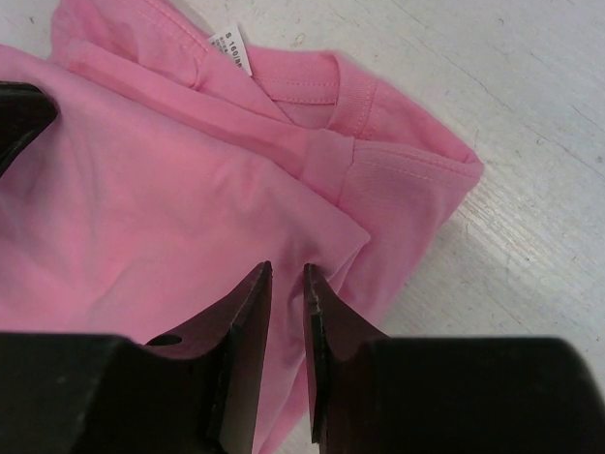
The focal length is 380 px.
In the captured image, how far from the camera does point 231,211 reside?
0.17 meters

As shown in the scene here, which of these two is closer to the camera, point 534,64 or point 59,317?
point 534,64

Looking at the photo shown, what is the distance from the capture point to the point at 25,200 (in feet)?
0.68

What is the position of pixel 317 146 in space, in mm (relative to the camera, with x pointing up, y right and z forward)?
(35, 6, 166)

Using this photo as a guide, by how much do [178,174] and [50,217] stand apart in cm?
8.8

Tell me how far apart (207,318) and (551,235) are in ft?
0.51

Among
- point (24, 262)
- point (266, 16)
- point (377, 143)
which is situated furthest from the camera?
point (24, 262)

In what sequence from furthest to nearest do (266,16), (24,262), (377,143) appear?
(24,262) → (266,16) → (377,143)

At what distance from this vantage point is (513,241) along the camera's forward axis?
171 mm

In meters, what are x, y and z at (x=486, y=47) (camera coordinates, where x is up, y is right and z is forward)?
(0.079, 0.081, 0.167)

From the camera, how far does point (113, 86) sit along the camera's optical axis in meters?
0.19

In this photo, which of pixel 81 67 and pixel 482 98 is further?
pixel 81 67

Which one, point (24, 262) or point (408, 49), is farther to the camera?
point (24, 262)

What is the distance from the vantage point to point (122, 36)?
194mm

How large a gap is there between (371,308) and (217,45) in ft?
0.50

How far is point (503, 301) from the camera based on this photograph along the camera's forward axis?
17.4 cm

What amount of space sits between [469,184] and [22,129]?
0.656 feet

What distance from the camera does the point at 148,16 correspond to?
0.614ft

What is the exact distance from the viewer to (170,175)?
177 millimetres

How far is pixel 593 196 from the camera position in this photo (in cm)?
16.1

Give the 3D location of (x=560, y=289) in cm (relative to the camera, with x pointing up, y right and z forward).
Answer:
(-2.8, 11.6, 16.8)

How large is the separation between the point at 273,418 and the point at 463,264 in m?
0.12

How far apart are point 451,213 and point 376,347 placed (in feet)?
0.47
